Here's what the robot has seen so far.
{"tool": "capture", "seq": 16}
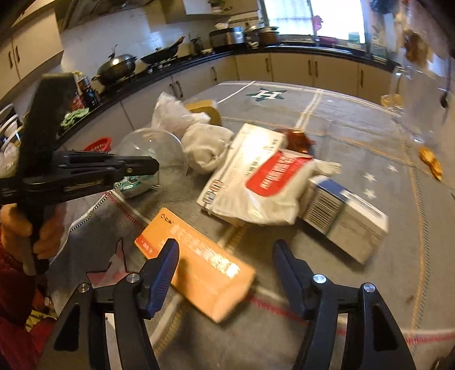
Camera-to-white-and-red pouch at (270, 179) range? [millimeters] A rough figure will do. around 145 millimeters
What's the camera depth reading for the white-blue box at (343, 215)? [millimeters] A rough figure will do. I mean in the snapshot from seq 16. around 113 millimeters
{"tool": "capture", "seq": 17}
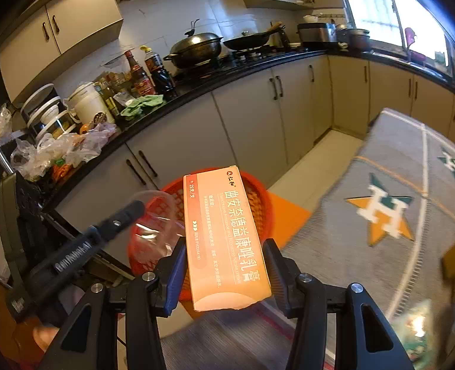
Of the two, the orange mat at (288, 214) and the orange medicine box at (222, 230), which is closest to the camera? the orange medicine box
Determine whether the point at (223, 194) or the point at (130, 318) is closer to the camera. the point at (130, 318)
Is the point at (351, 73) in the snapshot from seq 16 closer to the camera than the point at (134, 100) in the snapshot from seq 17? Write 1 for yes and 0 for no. 0
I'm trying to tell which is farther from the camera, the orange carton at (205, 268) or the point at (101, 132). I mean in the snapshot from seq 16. the point at (101, 132)
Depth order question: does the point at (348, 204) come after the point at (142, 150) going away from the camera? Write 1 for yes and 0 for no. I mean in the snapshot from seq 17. 0
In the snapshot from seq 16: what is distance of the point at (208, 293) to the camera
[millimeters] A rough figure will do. around 107 millimeters
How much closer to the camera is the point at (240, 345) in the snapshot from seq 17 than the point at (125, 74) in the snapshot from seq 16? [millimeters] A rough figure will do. 810 millimeters
